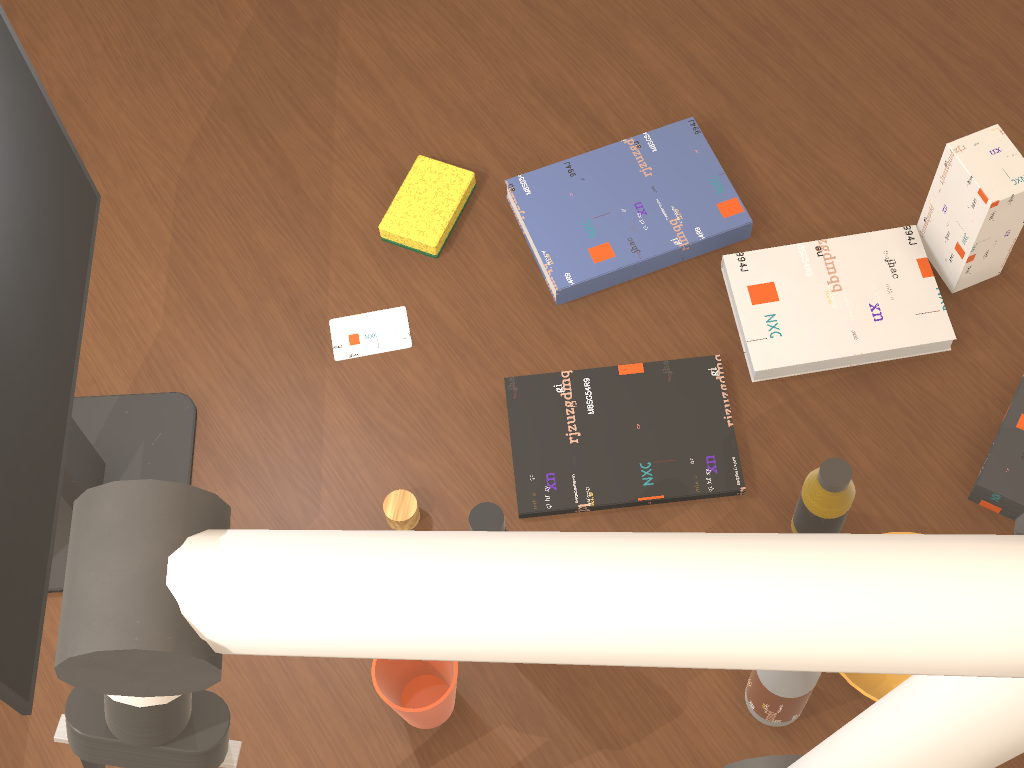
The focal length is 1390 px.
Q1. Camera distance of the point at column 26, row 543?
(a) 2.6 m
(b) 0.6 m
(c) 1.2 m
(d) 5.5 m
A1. (c)

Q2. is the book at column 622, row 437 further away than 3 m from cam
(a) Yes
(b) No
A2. (b)

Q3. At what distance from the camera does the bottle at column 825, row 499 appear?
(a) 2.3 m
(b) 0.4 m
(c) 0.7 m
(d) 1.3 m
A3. (d)

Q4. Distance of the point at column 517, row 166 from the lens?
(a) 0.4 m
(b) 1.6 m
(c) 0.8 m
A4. (b)

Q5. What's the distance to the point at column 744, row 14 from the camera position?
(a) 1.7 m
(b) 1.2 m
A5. (a)

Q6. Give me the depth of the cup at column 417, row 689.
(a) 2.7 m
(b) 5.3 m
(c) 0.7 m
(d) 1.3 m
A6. (d)

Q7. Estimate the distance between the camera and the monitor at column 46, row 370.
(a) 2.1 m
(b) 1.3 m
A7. (b)

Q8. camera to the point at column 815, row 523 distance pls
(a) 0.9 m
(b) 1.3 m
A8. (b)

